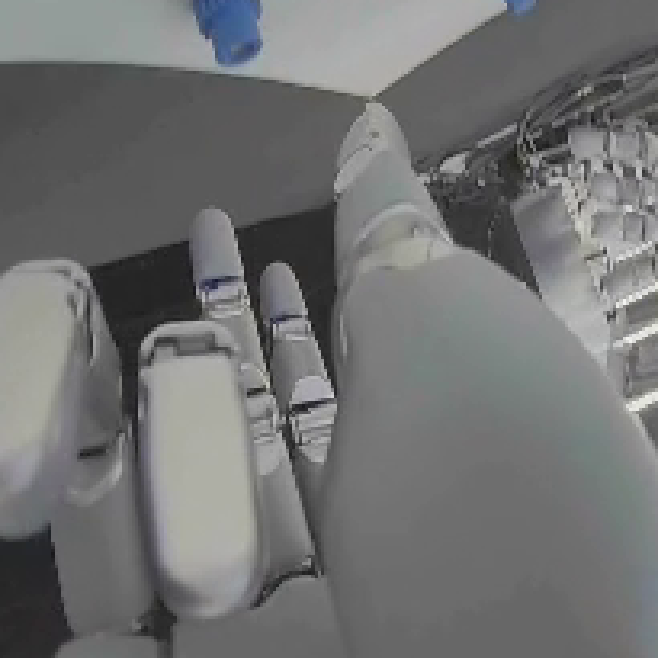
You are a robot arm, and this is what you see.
point 473,56 distance from viewpoint ... 272 mm.
nearer of point 200,120 and point 120,239 ... Point 200,120.
depth reading for point 43,242 ... 254 mm.
viewer distance to point 187,46 ... 145 mm.
lens-to-point 598,8 distance ... 242 mm.
point 242,203 distance from viewpoint ... 406 mm.
d(point 200,120, point 187,46) ... 72 mm.
